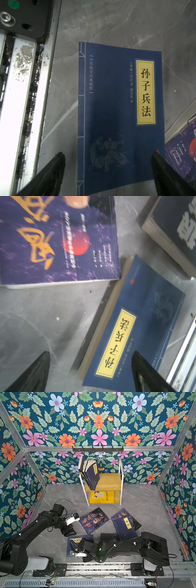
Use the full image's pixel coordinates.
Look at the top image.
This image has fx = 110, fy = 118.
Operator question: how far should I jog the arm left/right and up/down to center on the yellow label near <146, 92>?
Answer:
63 mm to the right, 13 mm up
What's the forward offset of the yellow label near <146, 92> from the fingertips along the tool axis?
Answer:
about 92 mm
